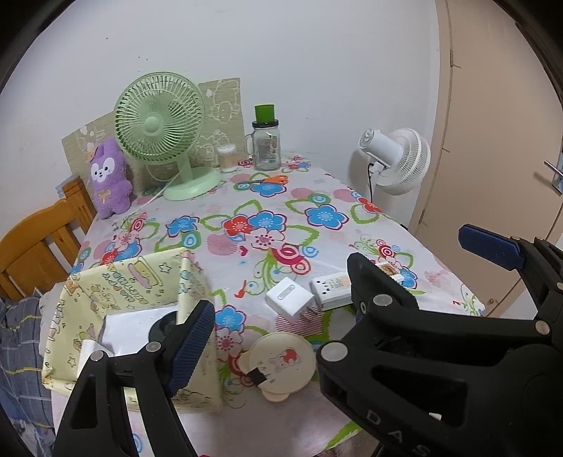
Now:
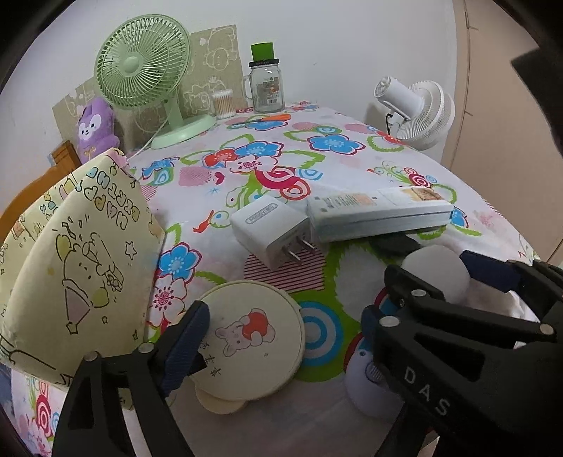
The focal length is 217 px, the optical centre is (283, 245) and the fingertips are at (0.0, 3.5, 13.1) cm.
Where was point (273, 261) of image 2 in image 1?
[293, 319]
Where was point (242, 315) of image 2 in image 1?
[282, 350]
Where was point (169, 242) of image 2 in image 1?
[218, 303]
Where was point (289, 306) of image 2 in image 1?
[306, 345]
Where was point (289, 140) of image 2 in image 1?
[290, 212]
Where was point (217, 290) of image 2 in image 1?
[265, 338]
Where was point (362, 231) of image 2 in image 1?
[345, 302]
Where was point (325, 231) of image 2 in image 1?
[325, 306]
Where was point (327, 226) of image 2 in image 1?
[326, 303]
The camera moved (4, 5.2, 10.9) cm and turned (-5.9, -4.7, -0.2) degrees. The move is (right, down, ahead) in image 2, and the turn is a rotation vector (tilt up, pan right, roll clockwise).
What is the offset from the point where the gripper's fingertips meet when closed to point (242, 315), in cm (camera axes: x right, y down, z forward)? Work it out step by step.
Same point in image 1: (282, 350)
Lens distortion: small
Without the rotation = (282, 350) rotated by (5.9, 4.7, 0.2) degrees = (299, 324)
Shift in x = 299 - 242 = 57 px
Pixels from centre = 299 - 283 = 16 px
Depth = (focal length * move right - pixels from centre * move ahead) / shift = (217 * 4 - 16 * 10.9) / 57 = (868 - 174.4) / 57 = 693.6 / 57 = 12.2 cm
Right of the camera: about -2.4 cm
Down from the camera: about 4.1 cm
From the fingertips = (right, down, depth) - fingertips = (-2.4, 4.1, 12.2) - (0.0, 3.5, 13.1) = (-2.4, 0.6, -0.9) cm
If I closed now, would that point be between the fingertips? maybe
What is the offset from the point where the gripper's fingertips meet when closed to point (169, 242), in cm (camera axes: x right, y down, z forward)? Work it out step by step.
Same point in image 1: (218, 303)
Lens distortion: too large to triangulate
Depth by eye: about 17.9 cm
Right of the camera: about -10.4 cm
Down from the camera: about -0.3 cm
From the fingertips = (right, down, depth) - fingertips = (-10.4, -0.3, 17.9) - (0.0, 3.5, 13.1) = (-10.4, -3.8, 4.8) cm
If I closed now, would that point be between the fingertips? no
